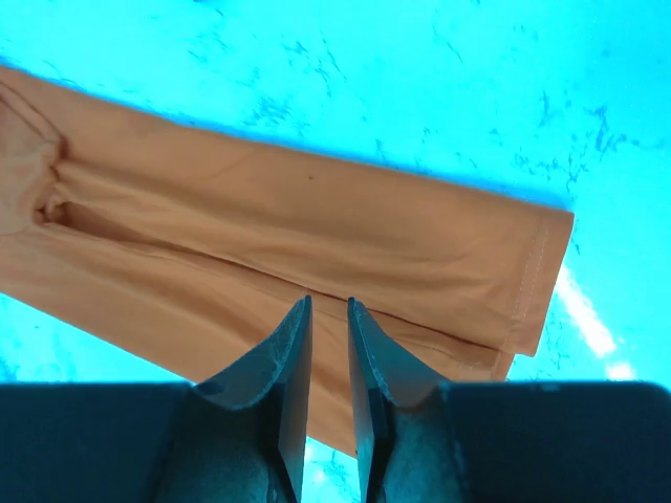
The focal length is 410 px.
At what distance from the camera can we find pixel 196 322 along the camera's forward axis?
335 millimetres

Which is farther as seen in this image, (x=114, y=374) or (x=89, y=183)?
(x=114, y=374)

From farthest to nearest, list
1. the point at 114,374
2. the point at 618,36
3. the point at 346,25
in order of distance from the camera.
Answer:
the point at 114,374, the point at 346,25, the point at 618,36

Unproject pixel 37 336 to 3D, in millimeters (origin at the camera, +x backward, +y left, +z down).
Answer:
(-415, 303, 86)

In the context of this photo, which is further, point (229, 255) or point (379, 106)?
point (229, 255)

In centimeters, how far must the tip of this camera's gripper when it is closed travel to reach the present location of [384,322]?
13.5

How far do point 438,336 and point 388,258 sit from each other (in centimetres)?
6.0

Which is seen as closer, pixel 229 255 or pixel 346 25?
pixel 346 25

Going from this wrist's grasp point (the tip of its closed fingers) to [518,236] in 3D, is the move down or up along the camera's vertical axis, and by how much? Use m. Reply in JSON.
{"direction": "up", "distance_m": 0.030}

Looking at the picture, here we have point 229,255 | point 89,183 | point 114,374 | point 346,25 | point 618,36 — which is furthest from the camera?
point 114,374

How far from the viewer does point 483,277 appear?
255 mm

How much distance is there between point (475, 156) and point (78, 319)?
376 millimetres

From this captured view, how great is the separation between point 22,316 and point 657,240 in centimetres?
54.0

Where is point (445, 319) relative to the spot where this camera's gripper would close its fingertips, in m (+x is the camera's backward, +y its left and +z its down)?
(-0.115, -0.074, 0.022)

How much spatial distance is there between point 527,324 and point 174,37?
0.32 m

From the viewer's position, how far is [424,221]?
0.26m

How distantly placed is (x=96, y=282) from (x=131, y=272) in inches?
1.63

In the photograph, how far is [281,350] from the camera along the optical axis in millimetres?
98

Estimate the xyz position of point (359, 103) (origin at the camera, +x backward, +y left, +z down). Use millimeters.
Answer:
(-267, -17, -97)

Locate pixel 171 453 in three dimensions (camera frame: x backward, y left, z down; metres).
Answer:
(-0.036, 0.014, 0.018)

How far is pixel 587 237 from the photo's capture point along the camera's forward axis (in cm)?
23.6

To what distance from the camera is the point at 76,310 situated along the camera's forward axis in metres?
0.39

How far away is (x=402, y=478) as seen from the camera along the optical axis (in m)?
0.06

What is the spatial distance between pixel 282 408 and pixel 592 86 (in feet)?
0.79

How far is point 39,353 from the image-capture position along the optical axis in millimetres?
418

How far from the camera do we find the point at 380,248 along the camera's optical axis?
10.68 inches

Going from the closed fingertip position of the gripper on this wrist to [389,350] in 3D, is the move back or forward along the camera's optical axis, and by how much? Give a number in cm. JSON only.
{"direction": "back", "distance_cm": 5.2}
